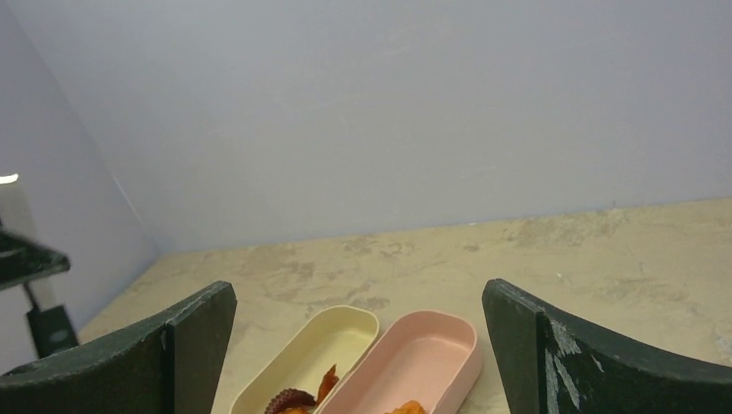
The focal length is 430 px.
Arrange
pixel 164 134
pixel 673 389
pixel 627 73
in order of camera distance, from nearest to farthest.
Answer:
pixel 673 389 < pixel 627 73 < pixel 164 134

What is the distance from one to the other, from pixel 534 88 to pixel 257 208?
523mm

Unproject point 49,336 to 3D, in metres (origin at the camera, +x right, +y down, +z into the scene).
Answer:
(-0.243, 0.099, 0.320)

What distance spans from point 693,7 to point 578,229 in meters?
0.284

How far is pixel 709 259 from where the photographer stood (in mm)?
472

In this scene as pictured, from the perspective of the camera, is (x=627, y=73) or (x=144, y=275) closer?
(x=627, y=73)

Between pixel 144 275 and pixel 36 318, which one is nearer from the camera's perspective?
pixel 36 318

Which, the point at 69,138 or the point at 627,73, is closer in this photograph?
the point at 627,73

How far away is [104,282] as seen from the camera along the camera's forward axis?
2.798 ft

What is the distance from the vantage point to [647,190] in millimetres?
583

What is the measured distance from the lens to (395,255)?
2.208 feet

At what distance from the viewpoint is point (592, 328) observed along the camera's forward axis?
97mm

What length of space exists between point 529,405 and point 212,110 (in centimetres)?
73.8

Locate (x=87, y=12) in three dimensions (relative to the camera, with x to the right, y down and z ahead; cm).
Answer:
(-47.2, -32.9, 73.1)

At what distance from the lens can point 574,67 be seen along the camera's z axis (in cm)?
54.3

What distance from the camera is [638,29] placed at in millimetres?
504

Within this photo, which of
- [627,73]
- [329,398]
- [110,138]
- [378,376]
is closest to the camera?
[329,398]

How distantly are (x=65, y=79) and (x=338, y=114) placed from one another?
0.559 m

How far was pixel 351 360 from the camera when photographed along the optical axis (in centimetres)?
49.7

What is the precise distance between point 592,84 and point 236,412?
0.570 m

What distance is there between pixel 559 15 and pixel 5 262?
60.2 cm

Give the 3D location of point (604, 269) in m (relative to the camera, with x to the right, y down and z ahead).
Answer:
(0.285, 0.075, 0.509)

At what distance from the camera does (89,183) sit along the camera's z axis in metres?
0.857
